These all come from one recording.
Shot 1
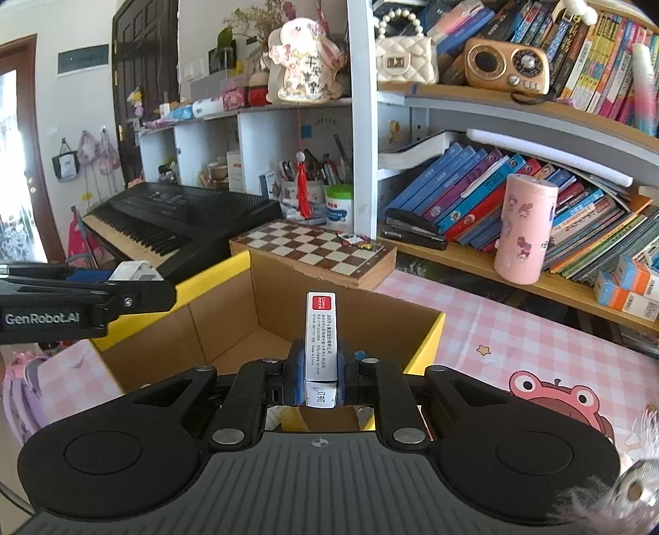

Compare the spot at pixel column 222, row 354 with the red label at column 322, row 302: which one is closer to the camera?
the red label at column 322, row 302
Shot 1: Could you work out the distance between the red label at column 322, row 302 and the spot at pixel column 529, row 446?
4.4 in
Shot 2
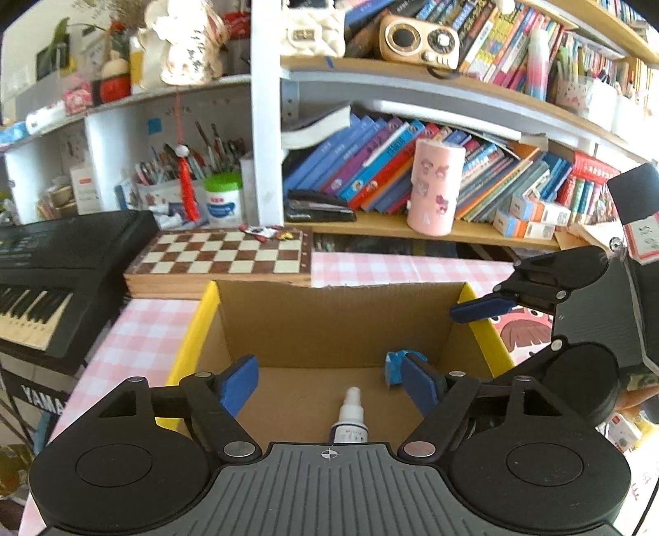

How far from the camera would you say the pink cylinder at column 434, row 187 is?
18.7 in
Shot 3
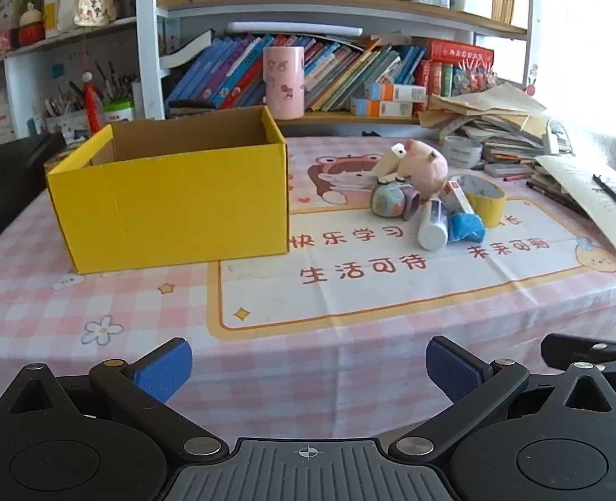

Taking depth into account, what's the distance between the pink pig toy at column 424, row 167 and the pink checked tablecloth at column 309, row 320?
11.2 in
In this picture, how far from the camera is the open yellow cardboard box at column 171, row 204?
12.6 in
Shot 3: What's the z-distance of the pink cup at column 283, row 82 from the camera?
27.8 in
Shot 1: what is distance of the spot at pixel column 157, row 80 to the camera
51.9 in
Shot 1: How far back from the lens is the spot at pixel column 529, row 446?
1.8 in
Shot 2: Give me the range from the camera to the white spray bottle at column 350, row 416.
9.8 in
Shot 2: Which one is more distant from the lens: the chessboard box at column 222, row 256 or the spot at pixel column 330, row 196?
the spot at pixel column 330, row 196
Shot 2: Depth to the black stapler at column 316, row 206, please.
21.5 in
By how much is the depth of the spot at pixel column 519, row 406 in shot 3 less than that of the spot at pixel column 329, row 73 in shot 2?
15.3 in
